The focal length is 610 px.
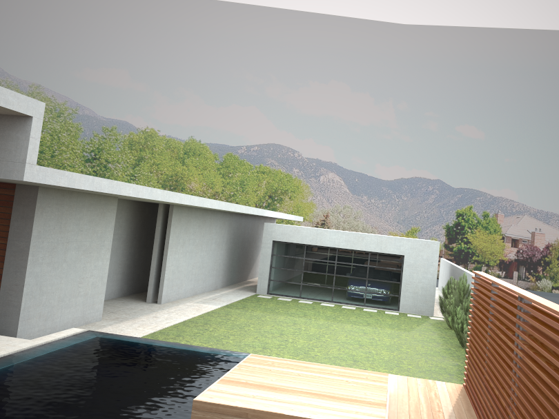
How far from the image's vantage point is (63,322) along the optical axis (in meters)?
13.2

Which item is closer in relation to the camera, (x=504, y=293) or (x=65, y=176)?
(x=504, y=293)

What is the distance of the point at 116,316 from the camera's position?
1562 centimetres

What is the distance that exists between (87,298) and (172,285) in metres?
5.31

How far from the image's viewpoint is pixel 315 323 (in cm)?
1804

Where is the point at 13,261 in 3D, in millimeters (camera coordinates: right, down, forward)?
(-4969, 964, 11727)

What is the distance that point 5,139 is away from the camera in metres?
8.81

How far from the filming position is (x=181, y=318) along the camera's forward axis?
16.3m

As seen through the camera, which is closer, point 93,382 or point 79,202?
point 93,382

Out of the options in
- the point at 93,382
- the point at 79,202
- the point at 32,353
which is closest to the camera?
the point at 93,382

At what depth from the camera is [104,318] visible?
601 inches

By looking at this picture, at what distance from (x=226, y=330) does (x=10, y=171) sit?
7.90 metres

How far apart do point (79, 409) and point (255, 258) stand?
23310 mm

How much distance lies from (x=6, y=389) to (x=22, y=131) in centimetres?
360

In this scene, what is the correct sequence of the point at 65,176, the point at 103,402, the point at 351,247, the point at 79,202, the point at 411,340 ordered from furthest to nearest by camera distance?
the point at 351,247 > the point at 411,340 > the point at 79,202 > the point at 65,176 > the point at 103,402

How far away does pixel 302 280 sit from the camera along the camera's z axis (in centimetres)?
2392

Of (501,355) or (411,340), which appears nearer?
(501,355)

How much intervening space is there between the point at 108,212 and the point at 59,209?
2108mm

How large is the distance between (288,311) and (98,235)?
305 inches

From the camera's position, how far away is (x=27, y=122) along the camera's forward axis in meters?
8.76

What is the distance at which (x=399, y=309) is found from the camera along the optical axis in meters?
23.0

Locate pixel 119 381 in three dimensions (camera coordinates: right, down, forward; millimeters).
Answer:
(-1979, 2123, 7797)

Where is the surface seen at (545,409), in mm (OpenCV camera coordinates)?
(2017, 1517, 4644)
